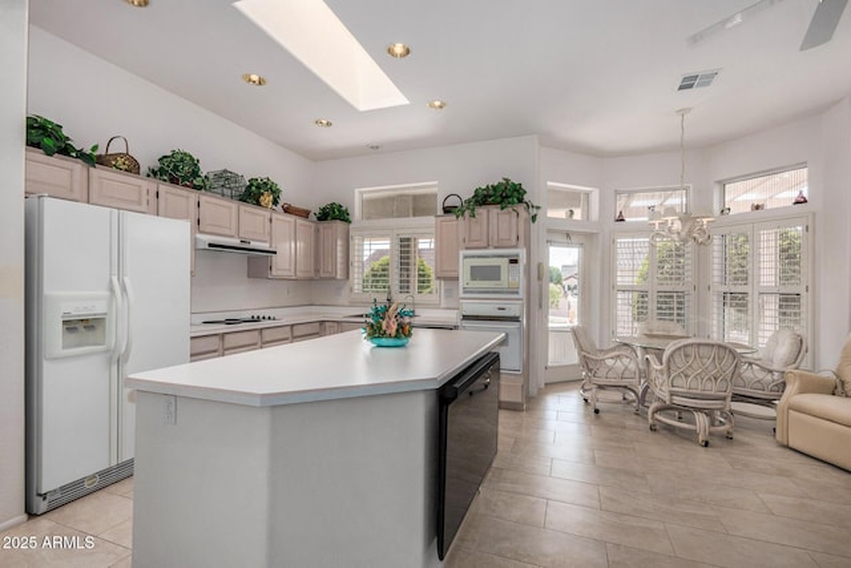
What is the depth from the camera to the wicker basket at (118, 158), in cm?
319.3
